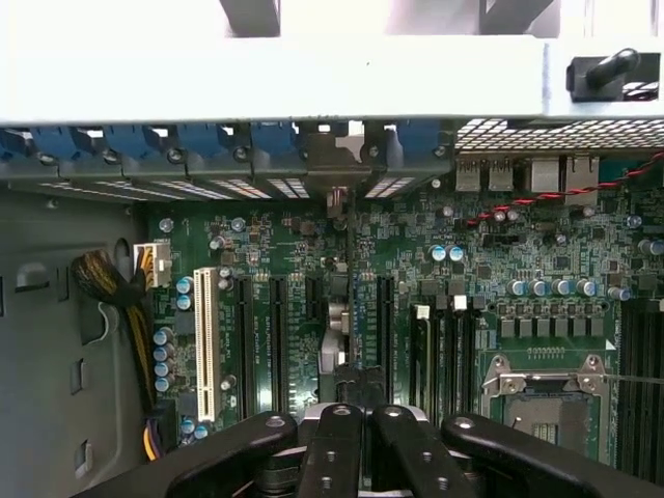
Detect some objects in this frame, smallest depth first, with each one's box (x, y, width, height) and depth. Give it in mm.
- blue plastic clip: [251, 121, 47, 36], 114 mm
- blue plastic clip: [104, 126, 58, 34], 114 mm
- blue plastic clip: [30, 127, 64, 33], 115 mm
- blue plastic clip: [176, 123, 54, 35], 115 mm
- blue plastic clip: [396, 119, 45, 40], 116 mm
- white PCI slot: [193, 268, 27, 153], 222 mm
- black memory slot: [305, 277, 18, 44], 226 mm
- black memory slot: [377, 277, 17, 126], 227 mm
- silver capacitor: [506, 279, 20, 18], 227 mm
- silver capacitor: [528, 280, 18, 17], 228 mm
- silver capacitor: [551, 279, 21, 17], 228 mm
- silver capacitor: [576, 279, 21, 18], 228 mm
- black memory slot: [270, 277, 19, 136], 230 mm
- black memory slot: [234, 276, 23, 143], 230 mm
- green motherboard: [146, 185, 518, 279], 230 mm
- silver capacitor: [637, 240, 27, 16], 231 mm
- silver capacitor: [607, 286, 25, 15], 233 mm
- black memory slot: [458, 311, 18, 101], 235 mm
- black expansion slot: [617, 299, 47, 187], 239 mm

